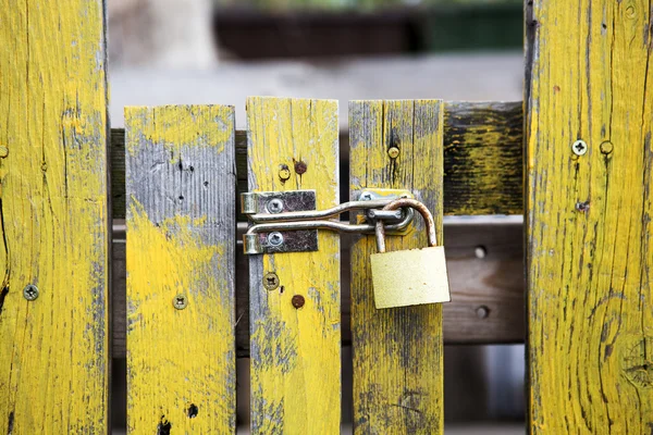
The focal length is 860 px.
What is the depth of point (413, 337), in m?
0.481
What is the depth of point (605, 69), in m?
0.483
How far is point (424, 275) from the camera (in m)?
0.453
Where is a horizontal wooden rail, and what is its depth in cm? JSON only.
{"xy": [468, 277], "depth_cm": 53.7}
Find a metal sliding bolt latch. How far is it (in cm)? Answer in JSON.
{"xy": [306, 222], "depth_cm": 47.0}
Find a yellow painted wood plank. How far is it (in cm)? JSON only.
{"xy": [181, 269], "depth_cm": 47.5}
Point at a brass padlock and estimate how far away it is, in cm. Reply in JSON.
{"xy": [409, 266], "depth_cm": 45.5}
